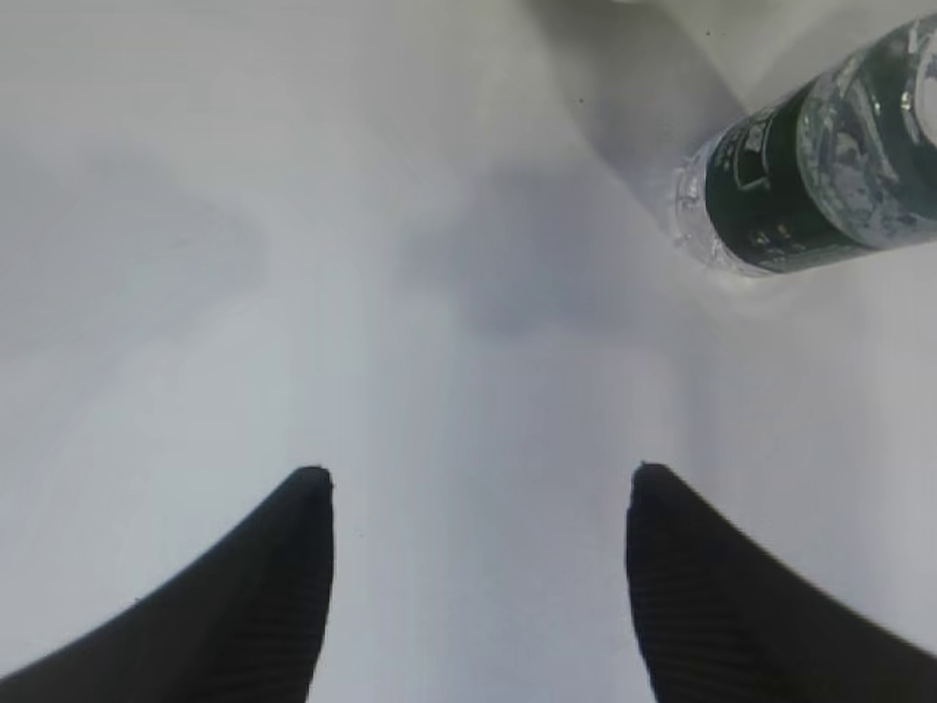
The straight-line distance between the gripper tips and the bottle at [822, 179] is 5.4 in.
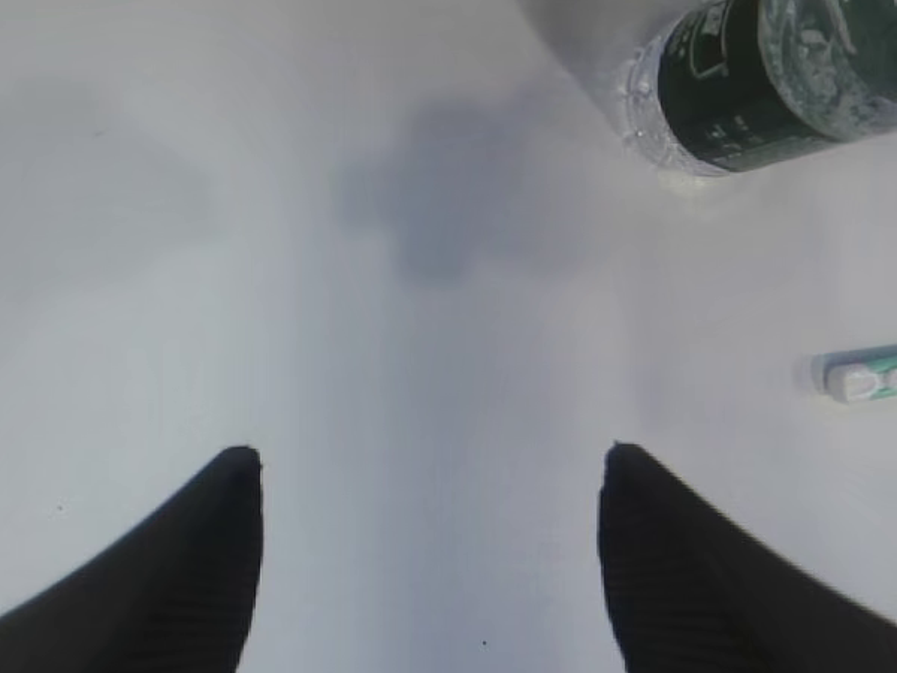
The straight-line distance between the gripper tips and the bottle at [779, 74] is 6.1 in.
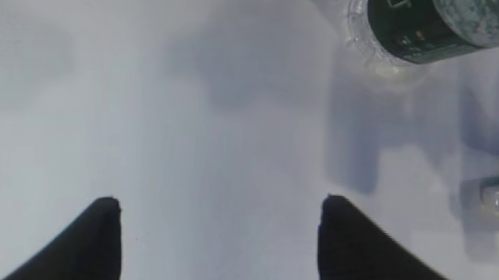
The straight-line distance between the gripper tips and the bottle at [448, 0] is 5.4 in.
